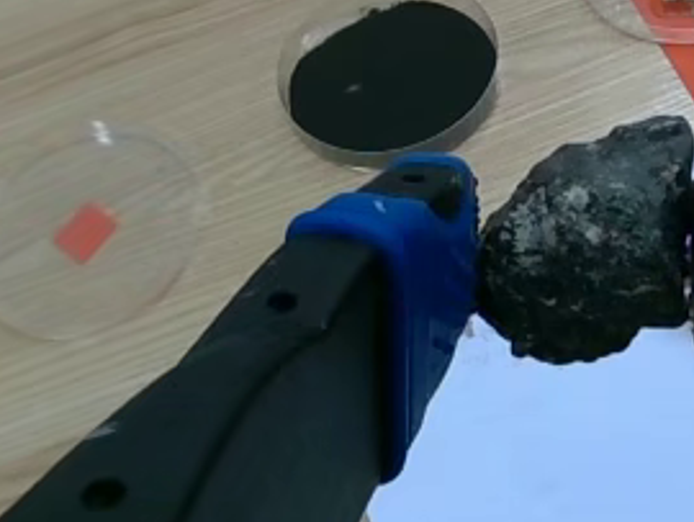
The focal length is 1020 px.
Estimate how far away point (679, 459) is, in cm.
31.4
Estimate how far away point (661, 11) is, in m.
0.408
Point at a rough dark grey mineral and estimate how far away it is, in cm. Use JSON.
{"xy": [584, 245], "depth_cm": 12.9}
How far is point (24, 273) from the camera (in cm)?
37.7
